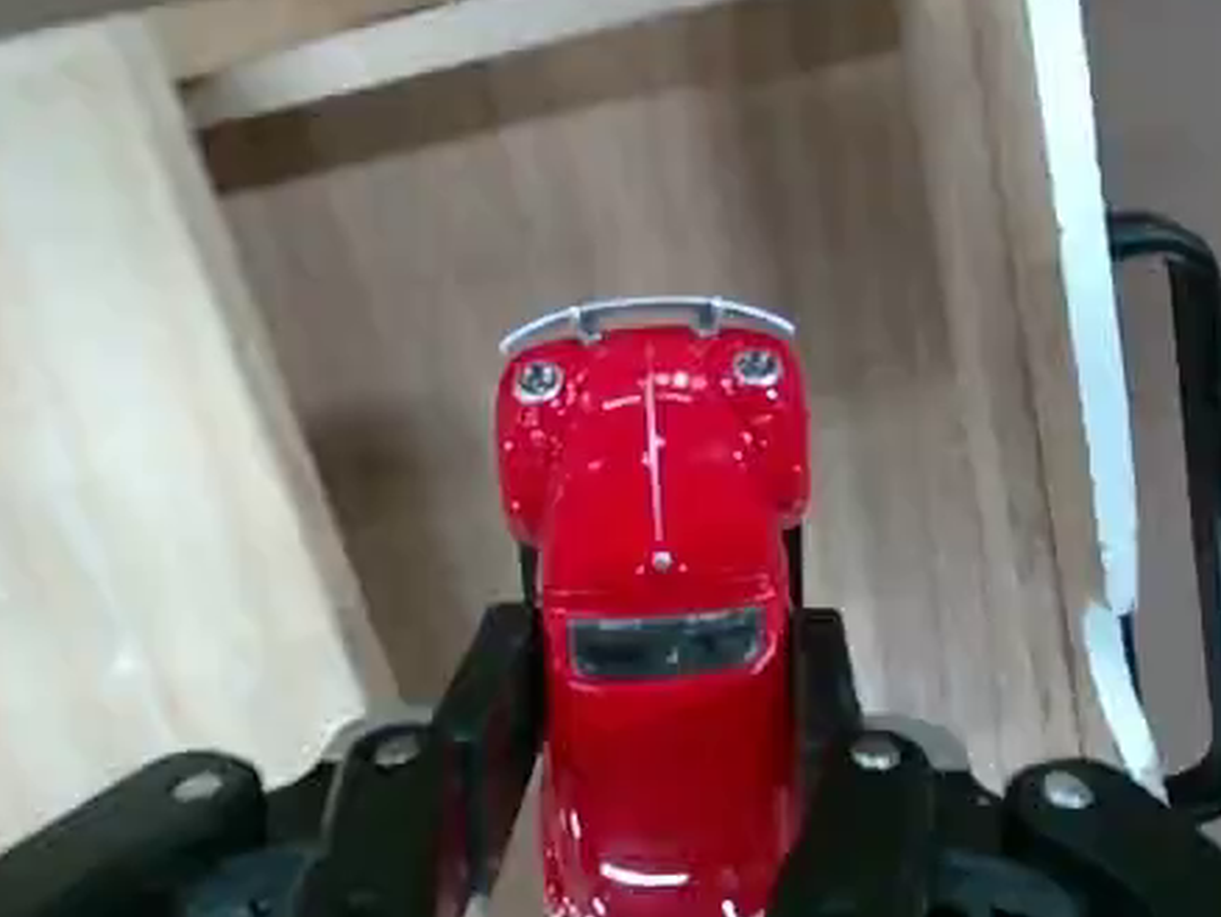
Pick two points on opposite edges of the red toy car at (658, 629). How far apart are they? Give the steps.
Real span: about 3.2 cm
Edge pixels: (544, 632), (789, 626)
Span in the image = sqrt((789 - 544)^2 + (632 - 626)^2) = 245 px
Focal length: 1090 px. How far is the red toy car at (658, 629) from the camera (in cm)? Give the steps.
Distance = focal length * real span / span in the image = 1090 * 3.2 / 245 = 14.2 cm
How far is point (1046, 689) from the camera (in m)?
0.276
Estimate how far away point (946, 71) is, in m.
0.230
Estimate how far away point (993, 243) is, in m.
0.239
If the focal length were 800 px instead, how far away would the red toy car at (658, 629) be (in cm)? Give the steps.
Distance = focal length * real span / span in the image = 800 * 3.2 / 245 = 10.4 cm
